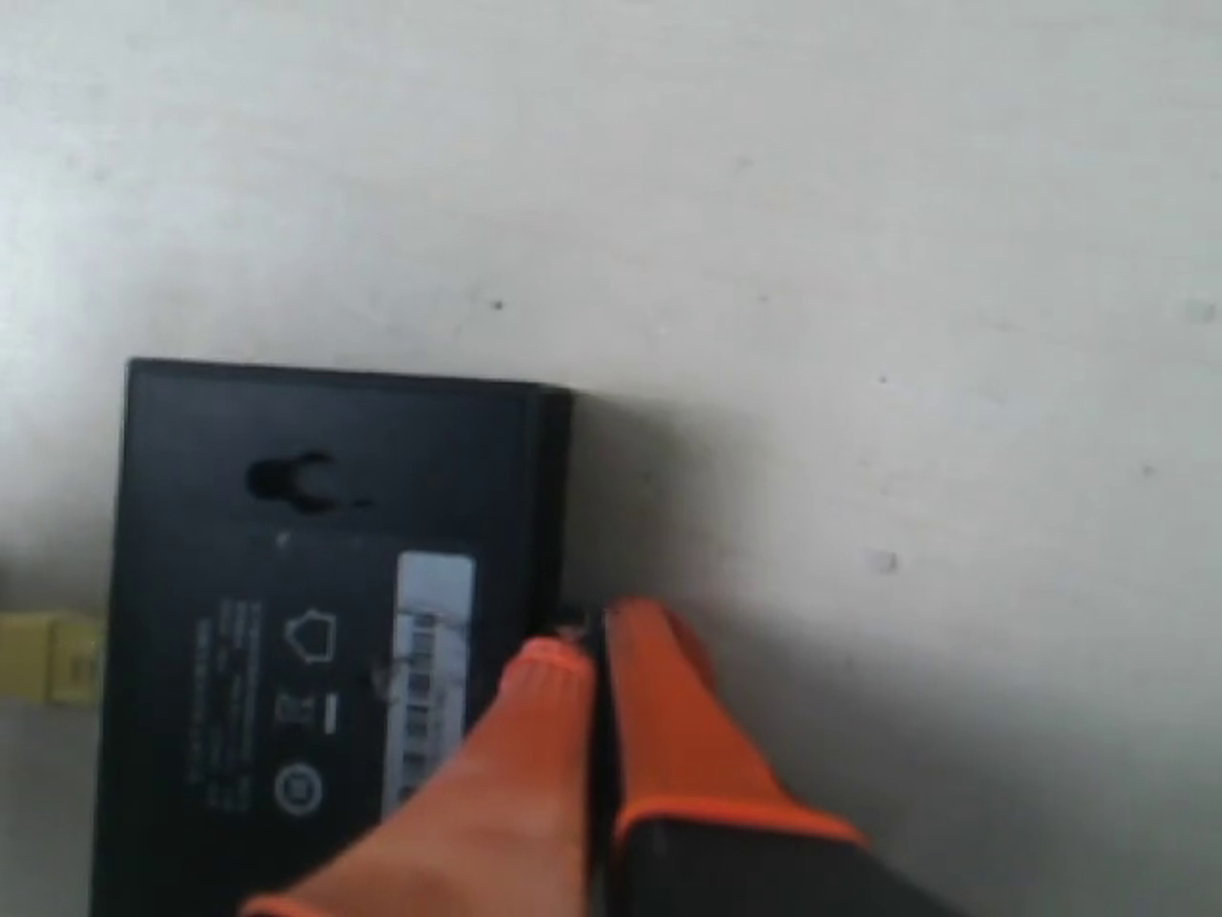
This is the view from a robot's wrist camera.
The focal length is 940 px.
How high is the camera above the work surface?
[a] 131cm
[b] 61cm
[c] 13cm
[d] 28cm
c

